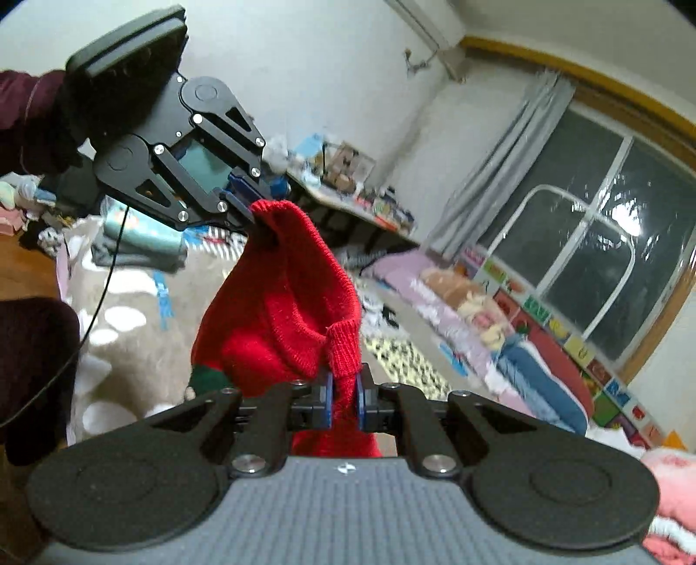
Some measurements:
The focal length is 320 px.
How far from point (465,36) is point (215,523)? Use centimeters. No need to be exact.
277 cm or so.
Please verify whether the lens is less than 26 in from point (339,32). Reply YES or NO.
NO
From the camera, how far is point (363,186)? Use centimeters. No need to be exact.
Close to 211 cm.
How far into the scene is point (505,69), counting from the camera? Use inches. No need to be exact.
I'd estimate 68 in.
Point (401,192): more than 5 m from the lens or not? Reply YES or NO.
NO
